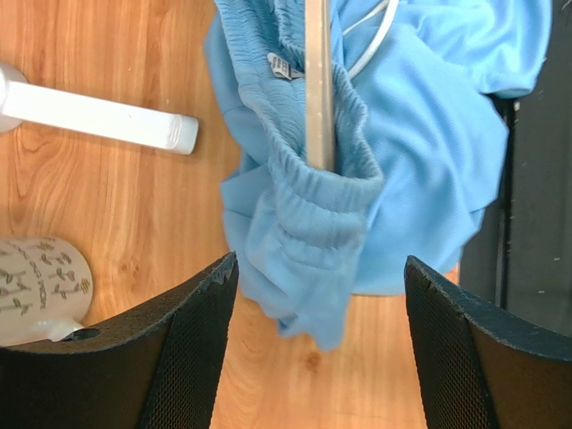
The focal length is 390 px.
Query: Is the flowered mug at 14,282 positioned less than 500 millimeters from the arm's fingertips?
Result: yep
